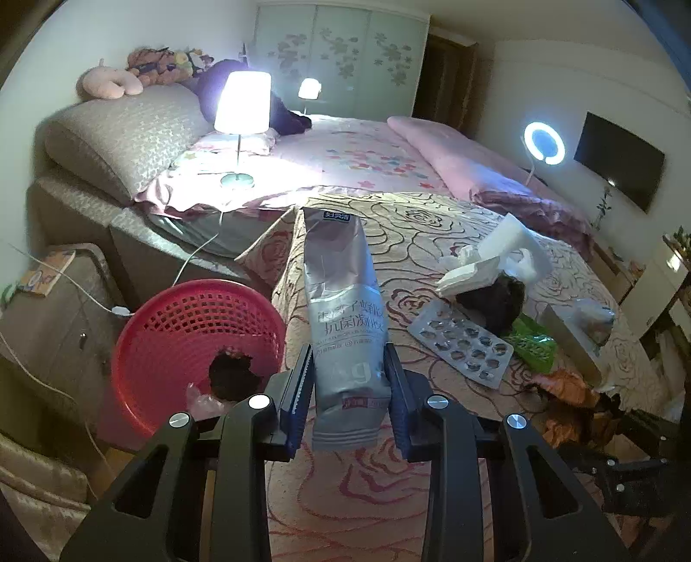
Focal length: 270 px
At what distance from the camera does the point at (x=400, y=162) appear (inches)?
42.3 in.
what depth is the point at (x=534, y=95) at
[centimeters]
174.7 cm.
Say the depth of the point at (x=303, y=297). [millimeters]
223 mm.
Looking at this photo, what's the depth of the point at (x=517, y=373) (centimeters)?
19.5 cm.
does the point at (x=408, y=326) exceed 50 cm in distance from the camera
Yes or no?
No.
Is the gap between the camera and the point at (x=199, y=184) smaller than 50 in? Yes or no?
Yes.
